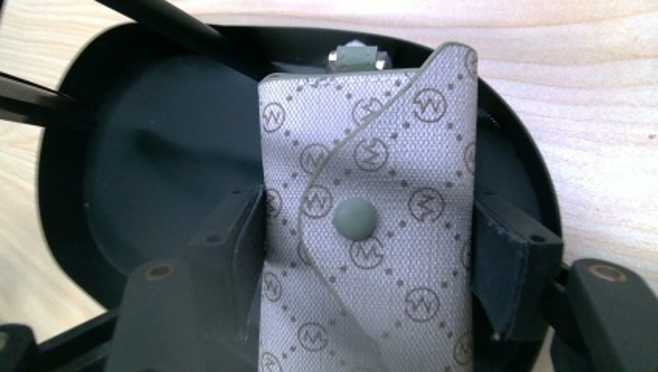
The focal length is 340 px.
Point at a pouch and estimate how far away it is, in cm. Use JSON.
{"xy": [370, 233], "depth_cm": 8.1}
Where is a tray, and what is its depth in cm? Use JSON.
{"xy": [140, 155], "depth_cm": 21.8}
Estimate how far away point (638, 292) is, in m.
0.056
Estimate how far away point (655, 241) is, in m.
0.101
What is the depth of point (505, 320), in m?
0.072
